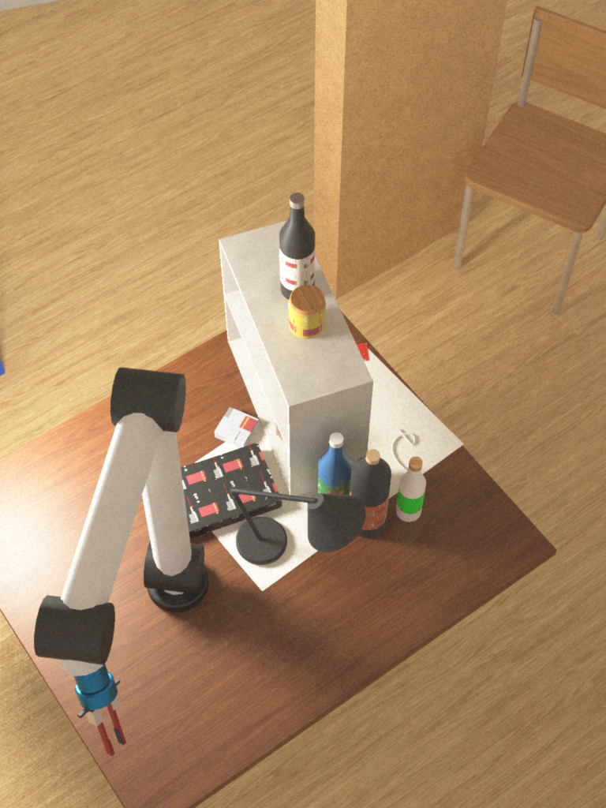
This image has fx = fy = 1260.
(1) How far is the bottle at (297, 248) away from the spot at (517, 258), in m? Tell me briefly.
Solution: My estimate is 1.97 meters.
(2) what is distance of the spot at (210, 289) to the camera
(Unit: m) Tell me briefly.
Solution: I'd say 4.38 meters.
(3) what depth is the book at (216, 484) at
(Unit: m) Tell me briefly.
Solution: 2.98 meters, roughly.
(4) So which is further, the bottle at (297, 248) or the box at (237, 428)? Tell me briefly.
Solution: The box, by depth.
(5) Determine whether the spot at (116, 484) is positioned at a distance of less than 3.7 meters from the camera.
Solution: yes
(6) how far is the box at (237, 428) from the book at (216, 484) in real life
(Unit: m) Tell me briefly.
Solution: Close to 0.17 meters.
